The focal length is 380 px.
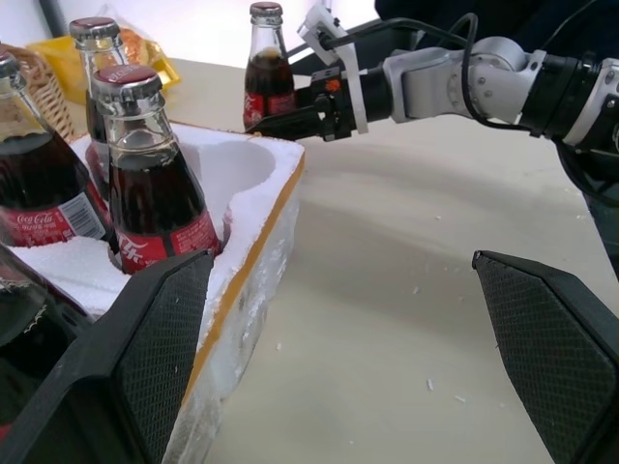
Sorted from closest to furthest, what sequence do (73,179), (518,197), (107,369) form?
(107,369) < (73,179) < (518,197)

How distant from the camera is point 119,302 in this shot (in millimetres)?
70

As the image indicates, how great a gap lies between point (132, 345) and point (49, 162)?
18.5cm

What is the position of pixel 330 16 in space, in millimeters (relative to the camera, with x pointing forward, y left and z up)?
(326, -18, 187)

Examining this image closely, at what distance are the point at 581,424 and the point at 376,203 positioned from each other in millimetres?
348

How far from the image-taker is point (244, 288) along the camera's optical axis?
0.215 meters

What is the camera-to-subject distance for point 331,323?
0.943ft

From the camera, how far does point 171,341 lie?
7.4 centimetres

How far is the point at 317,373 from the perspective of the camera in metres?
0.257

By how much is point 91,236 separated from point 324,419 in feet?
0.589

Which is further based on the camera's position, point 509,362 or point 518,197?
point 518,197

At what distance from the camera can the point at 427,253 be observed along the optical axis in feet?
1.137

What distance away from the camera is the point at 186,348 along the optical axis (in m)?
0.082

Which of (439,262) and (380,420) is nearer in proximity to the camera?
(380,420)

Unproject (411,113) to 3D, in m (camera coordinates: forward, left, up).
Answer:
(0.350, -0.094, 0.110)

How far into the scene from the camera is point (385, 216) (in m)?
0.388

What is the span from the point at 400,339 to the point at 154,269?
0.232m

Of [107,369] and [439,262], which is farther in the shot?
[439,262]

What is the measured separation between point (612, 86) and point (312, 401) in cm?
30.3

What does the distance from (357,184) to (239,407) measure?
271mm

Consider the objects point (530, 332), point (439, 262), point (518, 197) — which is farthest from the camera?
point (518, 197)

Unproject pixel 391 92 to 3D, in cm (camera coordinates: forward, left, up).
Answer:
(34.1, -7.4, 12.7)

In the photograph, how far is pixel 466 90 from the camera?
30.8cm
